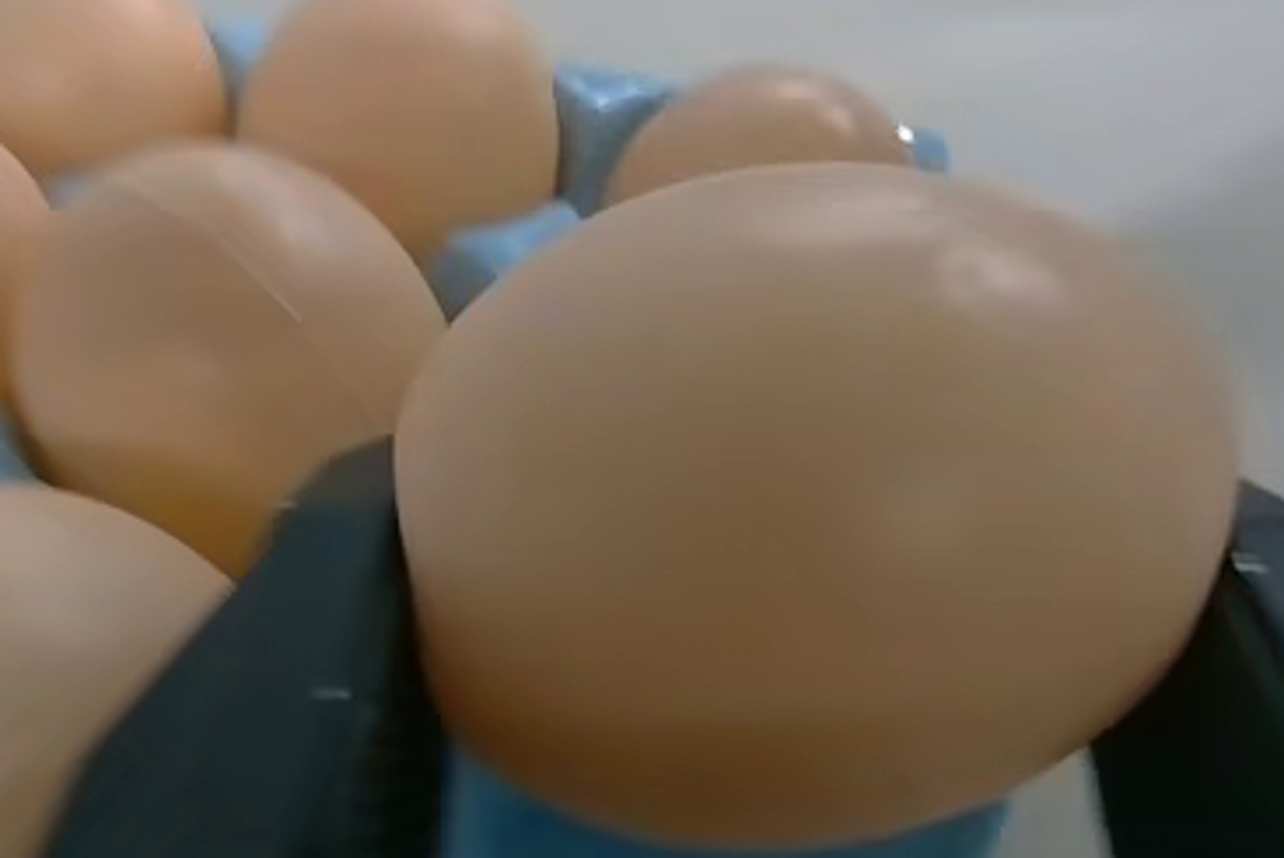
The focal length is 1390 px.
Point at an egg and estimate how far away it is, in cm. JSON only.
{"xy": [816, 481], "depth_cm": 7.1}
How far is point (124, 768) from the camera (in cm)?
6.3
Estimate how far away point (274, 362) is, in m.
0.117
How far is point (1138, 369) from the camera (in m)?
0.077
